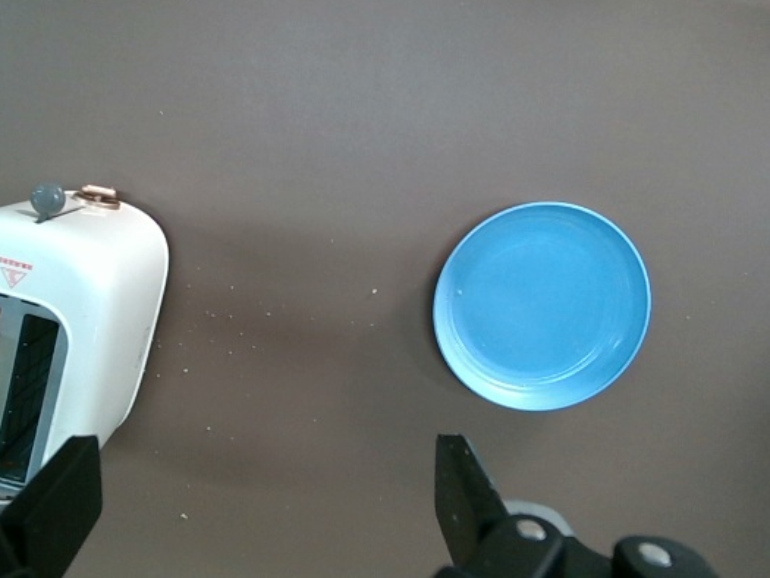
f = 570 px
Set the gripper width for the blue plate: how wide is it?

That'd be about 19.7 cm.

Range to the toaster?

The depth is 37.2 cm.

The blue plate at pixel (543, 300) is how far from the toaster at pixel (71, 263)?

Estimated: 41.7 cm.

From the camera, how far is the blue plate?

Roughly 53.8 cm from the viewpoint.

